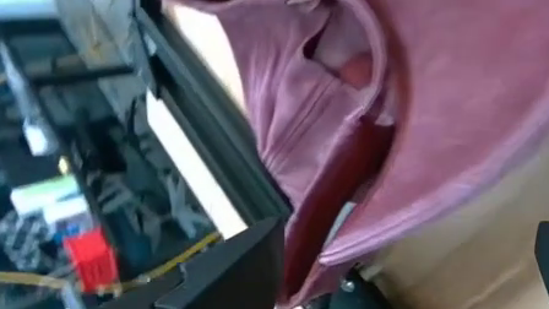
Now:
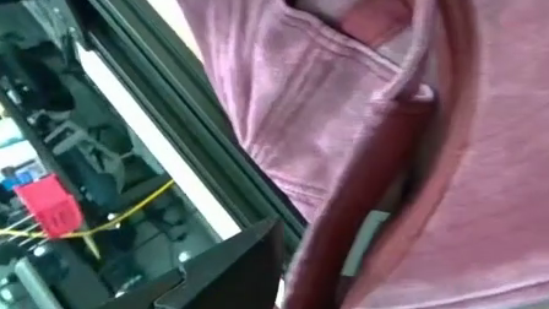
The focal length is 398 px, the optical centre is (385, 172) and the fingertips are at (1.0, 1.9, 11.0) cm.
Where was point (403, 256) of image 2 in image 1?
[356, 218]
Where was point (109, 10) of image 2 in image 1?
[181, 71]
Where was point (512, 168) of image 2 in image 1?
[419, 163]
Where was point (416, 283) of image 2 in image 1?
[359, 230]
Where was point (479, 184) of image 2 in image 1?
[403, 175]
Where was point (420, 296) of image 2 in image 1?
[359, 235]
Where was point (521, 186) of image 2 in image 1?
[421, 173]
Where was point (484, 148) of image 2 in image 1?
[408, 154]
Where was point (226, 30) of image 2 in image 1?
[263, 68]
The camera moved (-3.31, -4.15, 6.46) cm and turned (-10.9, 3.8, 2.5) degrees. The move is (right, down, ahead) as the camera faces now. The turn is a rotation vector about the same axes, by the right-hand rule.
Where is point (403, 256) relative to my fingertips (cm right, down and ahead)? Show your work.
In image 1: (356, 218)
Lens distortion: small
Corrected for the turn = (356, 218) rotated by (10.9, -3.8, -2.5) degrees = (330, 144)
Shift in y = 144 − 256 = -112 px
Pixels from centre = 144 − 172 = -28 px
Depth = (focal length × move down − pixels from centre × move ahead) / shift = (398 × (-4.15) − (-28) × 6.46) / (-112) = (-1651.7 − (-180.88)) / (-112) = -1470.82 / (-112) = 13.1 cm
Right of the camera = (x − centre x) × depth / focal length = (403 − 385) × 13.1 / 398 = 0.6 cm
Down from the camera = (y − centre y) × depth / focal length = (256 − 172) × 13.1 / 398 = 2.8 cm
From the fingertips = (right, down, depth) − fingertips = (0.6, 2.8, 13.1) − (1.0, 1.9, 11.0) = (-0.4, 0.9, 2.1) cm
Between the fingers? no
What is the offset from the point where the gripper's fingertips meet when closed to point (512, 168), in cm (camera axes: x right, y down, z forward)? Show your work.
In image 1: (419, 163)
Lens distortion: small
Corrected for the turn = (419, 163) rotated by (10.9, -3.8, -2.5) degrees = (391, 85)
Shift in x = 391 − 512 = -121 px
Pixels from centre = 391 − 385 = 6 px
Depth = (focal length × move right − pixels from centre × move ahead) / shift = (398 × (-3.31) − 6 × 6.46) / (-121) = (-1317.38 − 38.76) / (-121) = -1356.14 / (-121) = 11.2 cm
Right of the camera = (x − centre x) × depth / focal length = (512 − 385) × 11.2 / 398 = 3.6 cm
Down from the camera = (y − centre y) × depth / focal length = (168 − 172) × 11.2 / 398 = -0.1 cm
From the fingertips = (right, down, depth) − fingertips = (3.6, -0.1, 11.2) − (1.0, 1.9, 11.0) = (2.6, -2.0, 0.2) cm
Between the fingers? maybe
